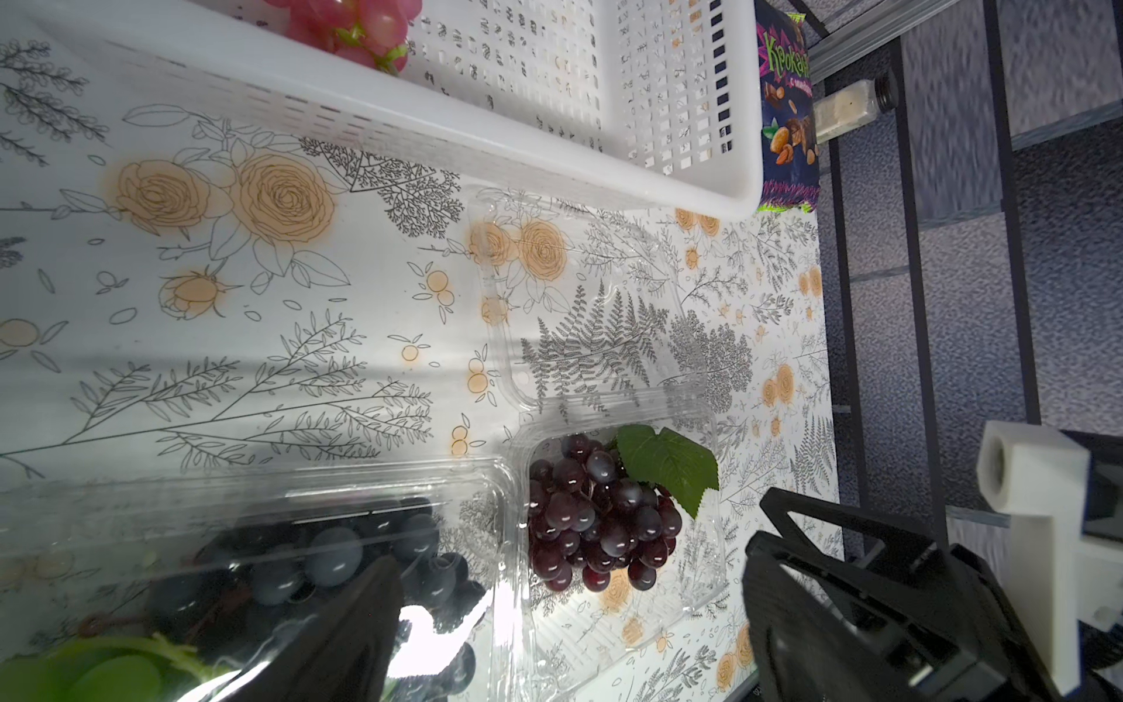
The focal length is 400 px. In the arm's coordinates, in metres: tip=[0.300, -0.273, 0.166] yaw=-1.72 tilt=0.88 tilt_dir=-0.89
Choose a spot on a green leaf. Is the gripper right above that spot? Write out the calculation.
Green leaf: pixel (664, 459)
Going straight down, the gripper lands at: (394, 483)
Error right in the picture ≈ 0.149 m
Error up in the picture ≈ 0.005 m
Picture right, in the arm's axes = (cos(yaw), sin(yaw)) = (cos(-1.72), sin(-1.72)) = (-0.149, -0.989)
Picture up, in the arm's axes = (-sin(yaw), cos(yaw)) = (0.989, -0.149)
Move = error right · picture right + error up · picture up = 0.149 · (-0.149, -0.989) + 0.005 · (0.989, -0.149) = (-0.017, -0.148) m
Goal = tip + move = (0.300, -0.273) + (-0.017, -0.148) = (0.283, -0.421) m
Length of the move = √((-0.017)² + (-0.148)²) = 0.149 m
Lined up (within 0.02 m)? 0.149 ≥ 0.02, so no
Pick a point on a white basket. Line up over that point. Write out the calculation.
White basket: pixel (594, 103)
Going straight down, the gripper lands at: (394, 483)
Error right in the picture ≈ 0.130 m
Error up in the picture ≈ 0.257 m
Picture right, in the arm's axes = (cos(yaw), sin(yaw)) = (cos(-1.72), sin(-1.72)) = (-0.149, -0.989)
Picture up, in the arm's axes = (-sin(yaw), cos(yaw)) = (0.989, -0.149)
Move = error right · picture right + error up · picture up = 0.130 · (-0.149, -0.989) + 0.257 · (0.989, -0.149) = (0.235, -0.167) m
Goal = tip + move = (0.300, -0.273) + (0.235, -0.167) = (0.535, -0.440) m
Length of the move = √(0.235² + (-0.167)²) = 0.288 m
Already lined up (within 0.02 m)? 0.288 ≥ 0.02, so no
